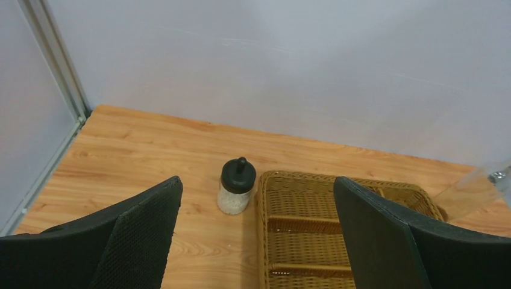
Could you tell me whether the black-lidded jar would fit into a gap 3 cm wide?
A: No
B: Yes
A
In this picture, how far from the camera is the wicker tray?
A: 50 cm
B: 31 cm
A
